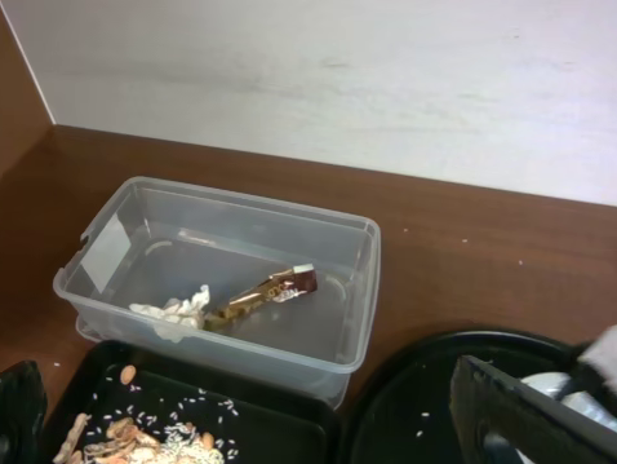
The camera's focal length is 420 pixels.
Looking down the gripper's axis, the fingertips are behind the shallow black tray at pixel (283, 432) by 22 cm.
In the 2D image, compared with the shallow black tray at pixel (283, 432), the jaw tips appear higher.
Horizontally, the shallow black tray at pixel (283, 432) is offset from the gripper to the right.
